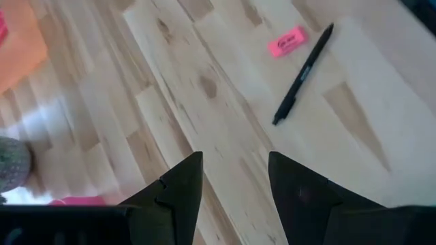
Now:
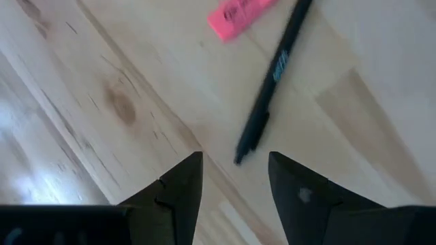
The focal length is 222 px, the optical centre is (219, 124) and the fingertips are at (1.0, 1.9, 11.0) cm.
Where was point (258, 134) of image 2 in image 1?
[287, 110]
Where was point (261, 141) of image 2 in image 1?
[289, 114]
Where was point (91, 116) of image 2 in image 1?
[188, 91]
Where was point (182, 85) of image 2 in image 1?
[247, 78]
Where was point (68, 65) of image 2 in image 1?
[179, 60]
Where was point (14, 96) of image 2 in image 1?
[141, 74]
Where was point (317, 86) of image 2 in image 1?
[324, 87]
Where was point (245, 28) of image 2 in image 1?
[288, 52]
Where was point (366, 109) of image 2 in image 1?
[350, 104]
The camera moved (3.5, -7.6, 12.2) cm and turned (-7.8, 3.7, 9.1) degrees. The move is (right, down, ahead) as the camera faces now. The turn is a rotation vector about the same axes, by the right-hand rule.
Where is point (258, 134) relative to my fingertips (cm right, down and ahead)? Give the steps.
In image 1: (287, 110)
Lens distortion: small
Corrected for the turn = (287, 110) rotated by (7.8, -3.7, -9.1) degrees = (267, 70)
Shift in y = 70 - 134 = -64 px
Pixels from centre = 70 - 124 = -54 px
Depth = (focal length * move down - pixels from centre * move ahead) / shift = (222 * (-7.6) - (-54) * 12.2) / (-64) = (-1687.2 - (-658.8)) / (-64) = -1028.4 / (-64) = 16.1 cm
Right of the camera = (x - centre x) * depth / focal length = (258 - 219) * 16.1 / 222 = 2.8 cm
Down from the camera = (y - centre y) * depth / focal length = (134 - 124) * 16.1 / 222 = 0.7 cm
From the fingertips = (right, down, depth) - fingertips = (2.8, 0.7, 16.1) - (1.0, 1.9, 11.0) = (1.8, -1.2, 5.1) cm
Would the fingertips close on that exact spot? no
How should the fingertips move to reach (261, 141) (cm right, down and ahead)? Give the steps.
In image 1: (289, 114)
Lens distortion: small
Corrected for the turn = (289, 114) rotated by (7.8, -3.7, -9.1) degrees = (270, 74)
Shift in y = 74 - 141 = -67 px
Pixels from centre = 74 - 124 = -50 px
Depth = (focal length * move down - pixels from centre * move ahead) / shift = (222 * (-7.6) - (-50) * 12.2) / (-67) = (-1687.2 - (-610)) / (-67) = -1077.2 / (-67) = 16.1 cm
Right of the camera = (x - centre x) * depth / focal length = (261 - 219) * 16.1 / 222 = 3.0 cm
Down from the camera = (y - centre y) * depth / focal length = (141 - 124) * 16.1 / 222 = 1.2 cm
From the fingertips = (right, down, depth) - fingertips = (3.0, 1.2, 16.1) - (1.0, 1.9, 11.0) = (2.0, -0.7, 5.1) cm
Would the fingertips close on that exact spot? no
